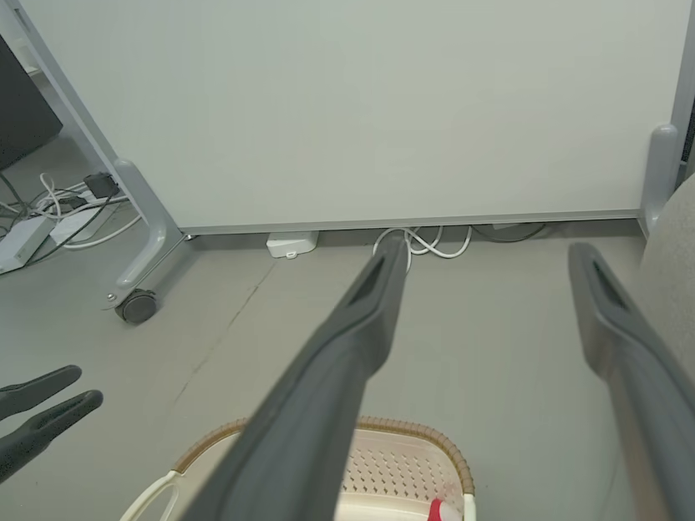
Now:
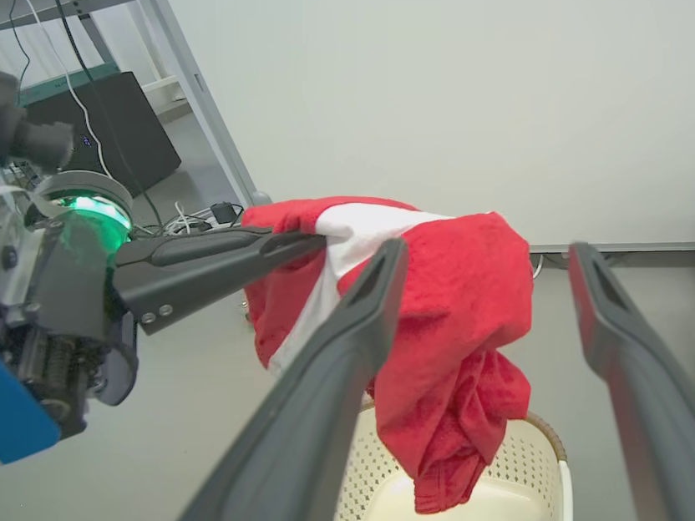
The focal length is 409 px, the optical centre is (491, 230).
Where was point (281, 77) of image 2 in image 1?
[124, 10]
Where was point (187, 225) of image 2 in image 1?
[56, 201]
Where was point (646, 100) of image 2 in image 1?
[579, 44]
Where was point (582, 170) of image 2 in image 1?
[509, 129]
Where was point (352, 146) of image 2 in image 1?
[229, 100]
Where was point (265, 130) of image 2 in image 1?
[115, 81]
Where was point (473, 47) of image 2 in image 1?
out of view
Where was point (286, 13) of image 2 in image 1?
out of view
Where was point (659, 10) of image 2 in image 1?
out of view
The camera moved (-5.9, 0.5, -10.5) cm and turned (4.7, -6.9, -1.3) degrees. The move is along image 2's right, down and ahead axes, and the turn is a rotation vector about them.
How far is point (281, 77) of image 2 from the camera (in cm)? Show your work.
Same point in image 1: (124, 10)
Lens distortion: too large to triangulate
Depth by eye ~ 74.9 cm
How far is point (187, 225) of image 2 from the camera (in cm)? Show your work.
Same point in image 1: (56, 201)
Lens distortion: too large to triangulate
Depth by eye ~ 130.8 cm
